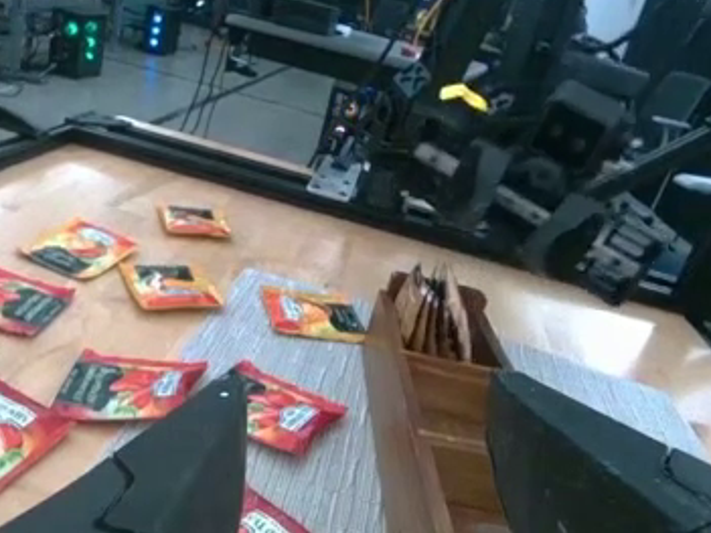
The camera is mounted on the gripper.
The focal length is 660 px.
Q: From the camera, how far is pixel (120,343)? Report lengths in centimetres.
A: 38.2 cm
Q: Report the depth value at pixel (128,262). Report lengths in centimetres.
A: 47.6 cm
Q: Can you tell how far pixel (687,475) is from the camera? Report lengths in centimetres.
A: 7.1 cm
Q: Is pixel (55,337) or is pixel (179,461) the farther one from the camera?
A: pixel (55,337)
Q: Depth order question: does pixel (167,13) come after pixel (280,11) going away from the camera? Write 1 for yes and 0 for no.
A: 1
